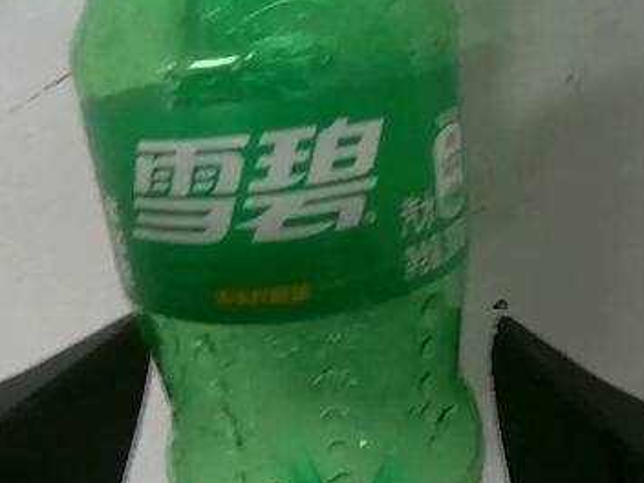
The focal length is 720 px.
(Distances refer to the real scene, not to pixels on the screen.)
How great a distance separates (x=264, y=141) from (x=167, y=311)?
0.101 ft

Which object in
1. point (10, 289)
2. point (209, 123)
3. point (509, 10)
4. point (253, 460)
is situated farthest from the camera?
point (10, 289)

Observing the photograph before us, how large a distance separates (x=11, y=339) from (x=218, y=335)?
0.369ft

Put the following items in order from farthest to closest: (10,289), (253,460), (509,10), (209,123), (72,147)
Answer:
(10,289) → (72,147) → (509,10) → (253,460) → (209,123)

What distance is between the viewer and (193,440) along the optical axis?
11.6 centimetres

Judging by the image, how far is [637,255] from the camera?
155 millimetres

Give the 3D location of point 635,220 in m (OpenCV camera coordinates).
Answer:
(0.067, -0.005, 0.151)

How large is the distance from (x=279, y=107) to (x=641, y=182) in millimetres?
91

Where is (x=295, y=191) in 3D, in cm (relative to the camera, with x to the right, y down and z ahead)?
(-0.3, -0.7, 9.6)

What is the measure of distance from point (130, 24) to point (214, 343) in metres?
0.05

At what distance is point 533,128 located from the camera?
0.14 meters

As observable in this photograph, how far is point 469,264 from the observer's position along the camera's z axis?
162mm

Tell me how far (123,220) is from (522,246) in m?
0.09

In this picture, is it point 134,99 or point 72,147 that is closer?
point 134,99

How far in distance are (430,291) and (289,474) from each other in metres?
0.04

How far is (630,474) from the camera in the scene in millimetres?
74

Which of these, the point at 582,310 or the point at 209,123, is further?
the point at 582,310

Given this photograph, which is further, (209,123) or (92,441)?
(92,441)

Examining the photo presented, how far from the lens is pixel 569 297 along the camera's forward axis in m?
0.16

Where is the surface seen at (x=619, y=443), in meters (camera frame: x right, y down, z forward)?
(0.035, 0.024, 0.082)

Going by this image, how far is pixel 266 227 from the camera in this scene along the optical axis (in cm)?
9.7

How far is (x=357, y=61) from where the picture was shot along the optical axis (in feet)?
0.30

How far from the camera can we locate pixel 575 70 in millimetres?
137
